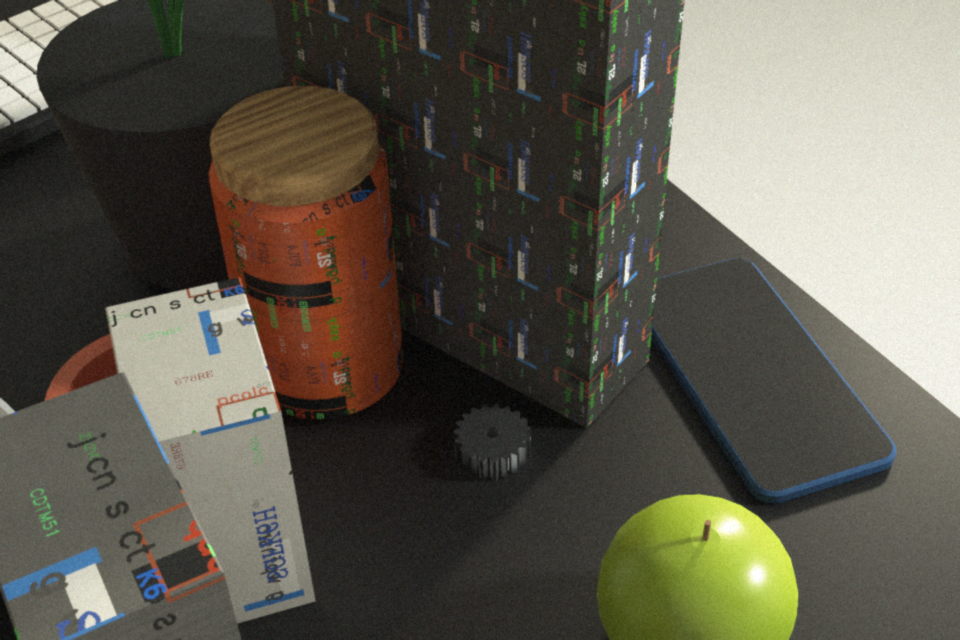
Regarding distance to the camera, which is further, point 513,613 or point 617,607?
point 513,613

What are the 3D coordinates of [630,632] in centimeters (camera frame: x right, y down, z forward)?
(5.9, 12.2, 51.4)

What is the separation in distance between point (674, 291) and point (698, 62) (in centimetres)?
167.1

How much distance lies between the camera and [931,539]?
0.602m

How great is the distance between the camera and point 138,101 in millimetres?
652

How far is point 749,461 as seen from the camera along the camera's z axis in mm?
626

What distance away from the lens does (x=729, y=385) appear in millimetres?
662

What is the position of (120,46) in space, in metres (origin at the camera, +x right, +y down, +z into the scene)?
(-0.188, -0.143, 0.689)

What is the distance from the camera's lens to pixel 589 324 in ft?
1.987

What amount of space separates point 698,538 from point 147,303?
0.241 meters

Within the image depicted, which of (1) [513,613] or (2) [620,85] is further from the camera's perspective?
(1) [513,613]

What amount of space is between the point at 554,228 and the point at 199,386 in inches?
6.82

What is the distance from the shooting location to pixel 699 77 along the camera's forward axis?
2269 mm

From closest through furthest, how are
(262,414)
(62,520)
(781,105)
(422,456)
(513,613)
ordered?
1. (62,520)
2. (262,414)
3. (513,613)
4. (422,456)
5. (781,105)

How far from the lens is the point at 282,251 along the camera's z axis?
1.899 feet

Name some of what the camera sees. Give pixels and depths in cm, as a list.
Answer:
- gear [492,442]: 63.0 cm
- phone [763,383]: 66.3 cm

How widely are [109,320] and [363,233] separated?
0.390 ft

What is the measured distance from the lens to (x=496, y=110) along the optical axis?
1.844 ft
